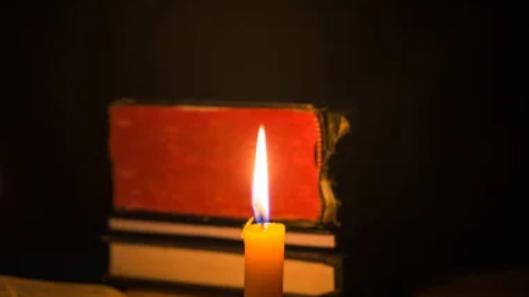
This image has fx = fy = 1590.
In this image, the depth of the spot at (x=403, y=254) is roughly 1.3m.
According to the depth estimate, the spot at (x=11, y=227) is 1.4m from the camera.
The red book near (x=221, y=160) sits 1.1m from the camera.
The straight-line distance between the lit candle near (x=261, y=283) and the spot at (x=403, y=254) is 0.4m.
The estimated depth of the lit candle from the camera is 1.0m.
